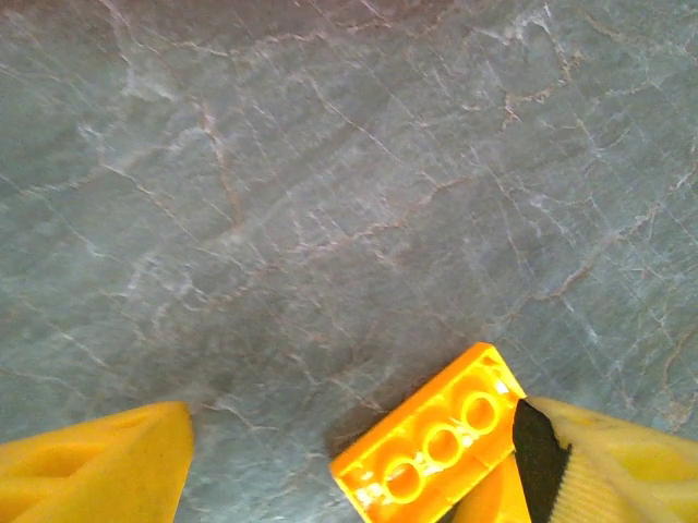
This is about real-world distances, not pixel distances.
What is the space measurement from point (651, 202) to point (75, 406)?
21.8 cm

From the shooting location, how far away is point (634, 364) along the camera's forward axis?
0.166 meters

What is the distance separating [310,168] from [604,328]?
0.416ft

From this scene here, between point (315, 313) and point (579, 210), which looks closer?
point (315, 313)

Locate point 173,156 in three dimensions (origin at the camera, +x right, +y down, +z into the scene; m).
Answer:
(-0.052, -0.033, 0.131)

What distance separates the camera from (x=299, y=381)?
136 mm

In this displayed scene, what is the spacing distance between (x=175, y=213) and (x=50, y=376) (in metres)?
0.058

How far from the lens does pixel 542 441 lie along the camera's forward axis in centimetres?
7.7

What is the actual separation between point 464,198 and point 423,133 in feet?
0.089

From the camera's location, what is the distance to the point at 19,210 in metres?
0.121

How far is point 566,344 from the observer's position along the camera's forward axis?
159mm

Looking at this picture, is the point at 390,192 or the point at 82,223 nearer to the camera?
the point at 82,223

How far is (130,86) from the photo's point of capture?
0.425 ft

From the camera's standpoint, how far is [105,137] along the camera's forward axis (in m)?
0.127

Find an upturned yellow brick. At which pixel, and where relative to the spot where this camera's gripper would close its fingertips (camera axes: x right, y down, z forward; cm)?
[431,452], offset (2.6, 2.5, 3.9)

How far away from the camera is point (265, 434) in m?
0.132

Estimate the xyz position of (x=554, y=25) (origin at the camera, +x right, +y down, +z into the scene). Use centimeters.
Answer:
(8.3, -9.3, 16.7)

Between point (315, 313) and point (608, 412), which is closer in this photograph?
point (315, 313)
